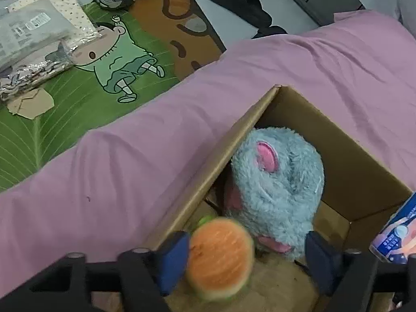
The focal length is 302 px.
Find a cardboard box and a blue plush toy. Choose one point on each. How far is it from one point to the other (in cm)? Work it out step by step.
Cardboard box: at (336, 134), depth ~ 21.8 cm
Blue plush toy: at (279, 179), depth ~ 21.1 cm
Gap across the image ~ 5.4 cm
Depth gap = 21.8 - 21.1 = 0.7 cm
Total distance = sqrt(gap across the image**2 + depth gap**2) = sqrt(5.4**2 + 0.7**2) = 5.4 cm
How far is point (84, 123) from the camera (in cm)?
65.0
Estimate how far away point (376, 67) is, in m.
0.408
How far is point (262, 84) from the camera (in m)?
0.312
